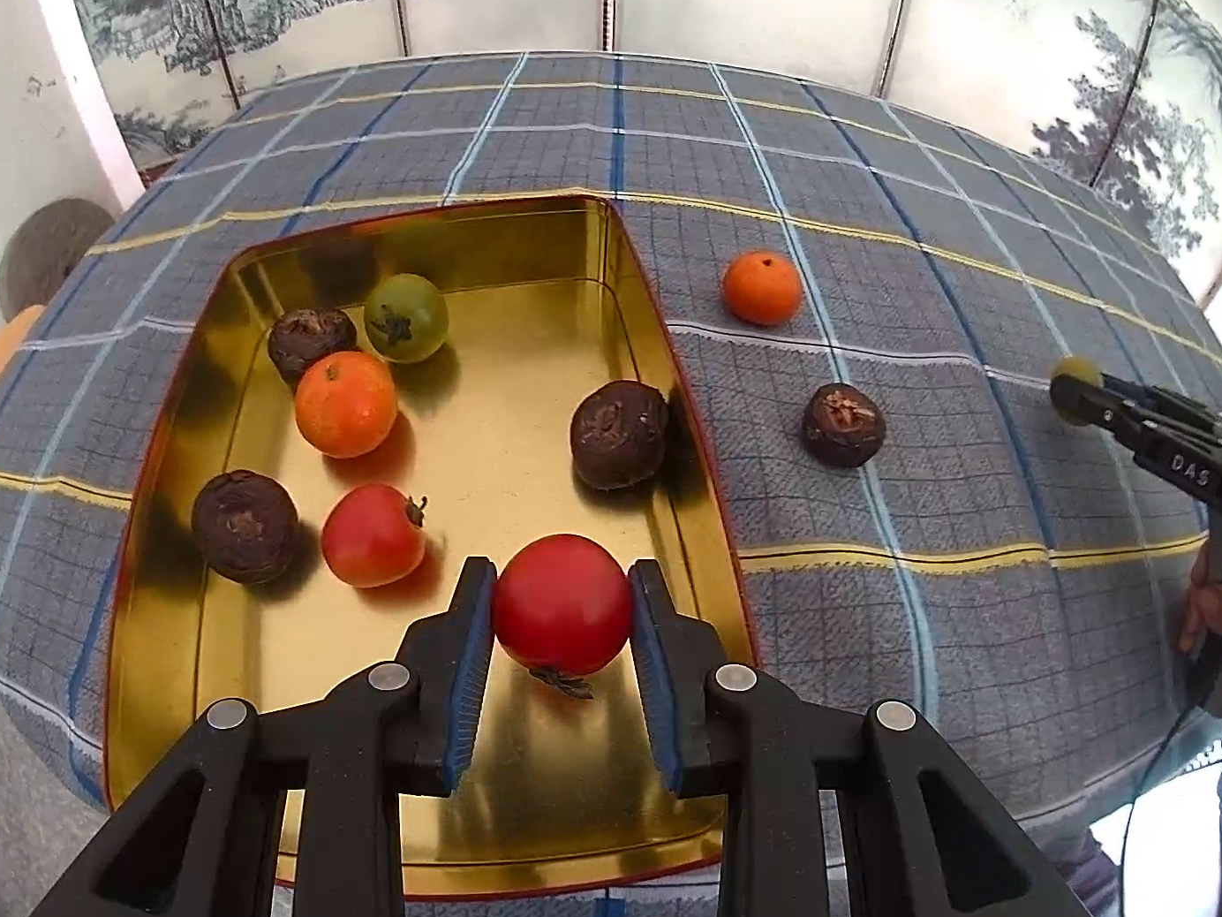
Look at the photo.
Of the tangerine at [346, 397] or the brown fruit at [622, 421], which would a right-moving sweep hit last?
The brown fruit.

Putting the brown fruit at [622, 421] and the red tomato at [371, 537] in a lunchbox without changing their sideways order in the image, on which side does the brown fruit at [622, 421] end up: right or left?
Right.

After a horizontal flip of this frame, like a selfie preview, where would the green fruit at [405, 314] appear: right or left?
Right.

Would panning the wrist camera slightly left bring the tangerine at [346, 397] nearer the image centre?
Yes.

